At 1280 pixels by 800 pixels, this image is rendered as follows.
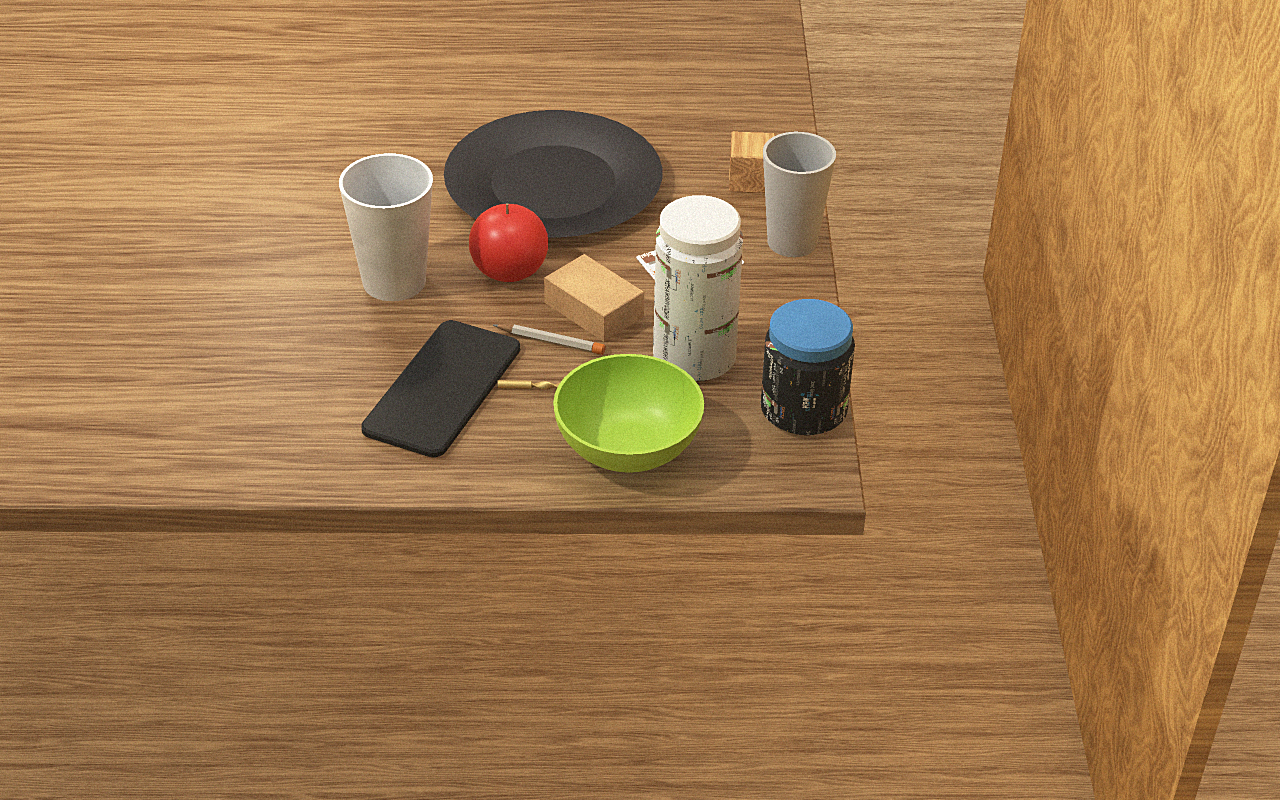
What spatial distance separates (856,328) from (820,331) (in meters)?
1.118

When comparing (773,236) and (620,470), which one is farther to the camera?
(773,236)

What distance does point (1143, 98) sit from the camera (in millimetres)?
2015

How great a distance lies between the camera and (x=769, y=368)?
1.693m

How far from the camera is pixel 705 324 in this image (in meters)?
1.722

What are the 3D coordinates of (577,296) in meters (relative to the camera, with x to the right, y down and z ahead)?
(-0.055, -0.091, 1.808)

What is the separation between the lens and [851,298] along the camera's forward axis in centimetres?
283.0

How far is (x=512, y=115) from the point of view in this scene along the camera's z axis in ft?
6.705

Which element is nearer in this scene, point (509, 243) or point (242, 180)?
point (509, 243)

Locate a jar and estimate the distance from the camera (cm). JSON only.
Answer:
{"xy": [698, 285], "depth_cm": 169.4}

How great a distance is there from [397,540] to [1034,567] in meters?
0.763

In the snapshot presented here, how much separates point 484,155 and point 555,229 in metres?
0.142

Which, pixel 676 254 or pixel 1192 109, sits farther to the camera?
pixel 1192 109

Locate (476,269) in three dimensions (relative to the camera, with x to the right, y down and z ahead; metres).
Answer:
(-0.150, -0.120, 1.884)

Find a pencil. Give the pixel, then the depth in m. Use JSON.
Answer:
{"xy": [554, 338], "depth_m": 1.800}

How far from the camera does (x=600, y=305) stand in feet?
5.903

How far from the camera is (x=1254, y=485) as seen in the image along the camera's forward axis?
166.3 cm

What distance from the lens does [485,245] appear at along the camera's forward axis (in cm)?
183.0

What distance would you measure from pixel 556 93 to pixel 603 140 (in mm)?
110
